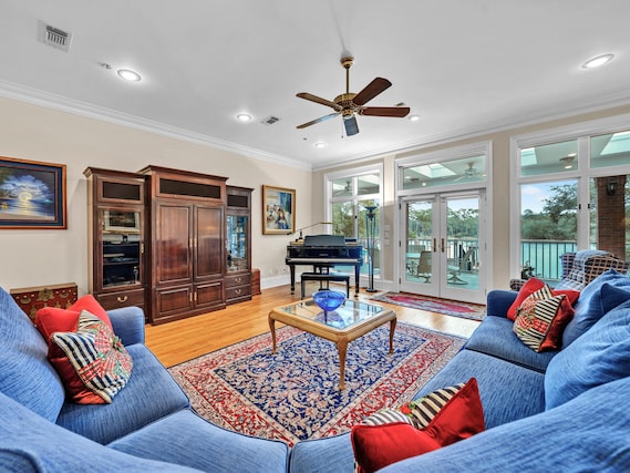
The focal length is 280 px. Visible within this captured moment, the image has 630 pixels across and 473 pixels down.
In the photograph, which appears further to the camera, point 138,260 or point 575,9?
point 138,260

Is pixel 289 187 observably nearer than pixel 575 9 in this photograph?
No

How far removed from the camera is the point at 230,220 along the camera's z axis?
4844mm

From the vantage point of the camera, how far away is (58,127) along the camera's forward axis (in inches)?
130

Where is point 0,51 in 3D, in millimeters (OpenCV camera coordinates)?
(-2920, -1713, 2419)

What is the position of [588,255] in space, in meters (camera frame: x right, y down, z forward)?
(2.51, 0.17, 2.70)

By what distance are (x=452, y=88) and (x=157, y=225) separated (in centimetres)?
409

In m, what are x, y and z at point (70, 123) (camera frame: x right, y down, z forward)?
(-3.15, -1.45, 3.40)

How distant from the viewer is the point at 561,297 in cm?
196

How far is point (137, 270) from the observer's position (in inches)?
144

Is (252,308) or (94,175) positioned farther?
(252,308)

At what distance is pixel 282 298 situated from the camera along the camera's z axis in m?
5.04

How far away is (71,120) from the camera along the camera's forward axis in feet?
11.2

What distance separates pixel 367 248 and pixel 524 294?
3705mm

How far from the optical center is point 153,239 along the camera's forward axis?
3.64 meters

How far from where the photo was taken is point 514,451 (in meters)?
0.50

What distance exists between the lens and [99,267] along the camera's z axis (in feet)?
10.9

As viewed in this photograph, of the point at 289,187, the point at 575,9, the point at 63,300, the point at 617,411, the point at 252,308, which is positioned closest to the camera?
the point at 617,411

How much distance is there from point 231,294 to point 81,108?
3.33m

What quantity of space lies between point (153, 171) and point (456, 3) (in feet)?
12.1

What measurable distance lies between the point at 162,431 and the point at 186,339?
7.37 ft

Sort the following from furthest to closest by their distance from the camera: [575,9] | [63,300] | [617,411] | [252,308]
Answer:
[252,308] > [63,300] > [575,9] > [617,411]

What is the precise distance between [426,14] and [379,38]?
0.39 meters
